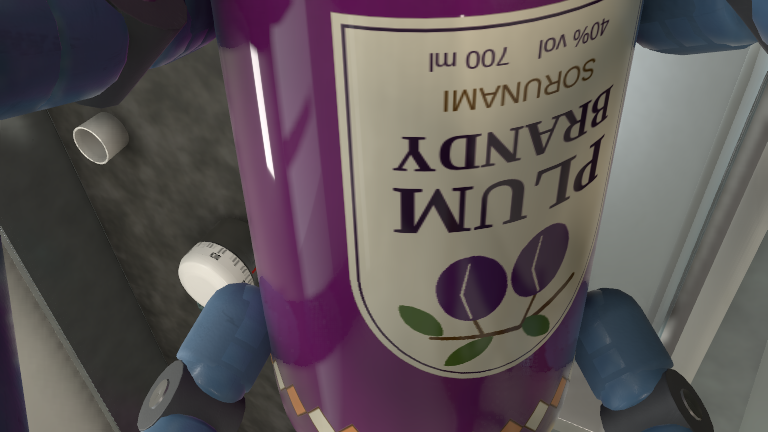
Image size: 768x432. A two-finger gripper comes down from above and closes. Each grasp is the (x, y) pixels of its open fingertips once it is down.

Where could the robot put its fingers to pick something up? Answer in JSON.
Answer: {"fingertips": [[84, 104], [131, 159]]}

